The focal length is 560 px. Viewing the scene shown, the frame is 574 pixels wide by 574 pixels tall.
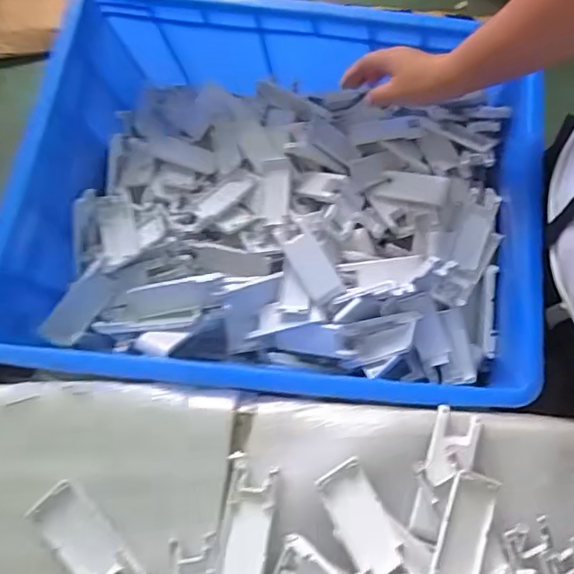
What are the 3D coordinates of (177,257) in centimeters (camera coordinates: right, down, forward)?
(-11.8, -4.1, 68.8)

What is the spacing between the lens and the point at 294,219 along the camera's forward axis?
67.3cm

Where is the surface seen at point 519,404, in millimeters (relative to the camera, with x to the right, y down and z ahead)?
(215, 106, 505)

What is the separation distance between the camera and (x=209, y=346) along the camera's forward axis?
2.429 feet

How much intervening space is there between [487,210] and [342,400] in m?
0.29

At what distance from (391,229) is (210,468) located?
0.34 meters

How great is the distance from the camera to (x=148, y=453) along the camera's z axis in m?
0.54

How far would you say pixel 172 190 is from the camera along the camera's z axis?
727 millimetres

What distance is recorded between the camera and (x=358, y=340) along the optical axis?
2.215 feet

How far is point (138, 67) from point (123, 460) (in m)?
0.51

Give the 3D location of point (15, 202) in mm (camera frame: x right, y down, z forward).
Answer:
(-255, -90, 607)

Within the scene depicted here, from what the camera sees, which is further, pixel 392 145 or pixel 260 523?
pixel 392 145

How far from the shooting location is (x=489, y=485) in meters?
0.46

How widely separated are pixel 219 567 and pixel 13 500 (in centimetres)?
18.2

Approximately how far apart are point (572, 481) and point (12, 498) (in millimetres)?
472

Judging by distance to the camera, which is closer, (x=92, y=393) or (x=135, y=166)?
(x=92, y=393)

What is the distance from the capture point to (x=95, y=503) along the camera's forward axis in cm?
53.6

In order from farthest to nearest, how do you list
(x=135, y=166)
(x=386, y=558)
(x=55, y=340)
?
1. (x=135, y=166)
2. (x=55, y=340)
3. (x=386, y=558)

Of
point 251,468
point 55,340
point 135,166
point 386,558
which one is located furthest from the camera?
point 135,166

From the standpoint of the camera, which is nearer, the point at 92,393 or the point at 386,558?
the point at 386,558

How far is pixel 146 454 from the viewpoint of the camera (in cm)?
54.4

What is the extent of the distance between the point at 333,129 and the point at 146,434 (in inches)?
16.43

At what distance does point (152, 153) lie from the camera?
736 millimetres
